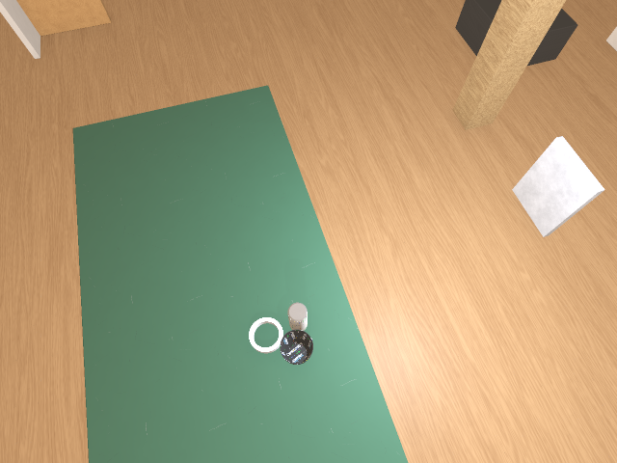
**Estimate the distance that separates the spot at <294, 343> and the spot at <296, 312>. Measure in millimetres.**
137 mm

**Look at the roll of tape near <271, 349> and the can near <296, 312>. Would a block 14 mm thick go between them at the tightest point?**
Yes

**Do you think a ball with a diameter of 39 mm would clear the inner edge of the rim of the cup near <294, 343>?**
Yes

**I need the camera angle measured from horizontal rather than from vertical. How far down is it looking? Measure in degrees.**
63 deg

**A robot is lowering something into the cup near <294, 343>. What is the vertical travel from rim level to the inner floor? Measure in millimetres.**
106 mm

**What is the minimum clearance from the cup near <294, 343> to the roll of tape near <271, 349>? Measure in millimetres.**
23 mm

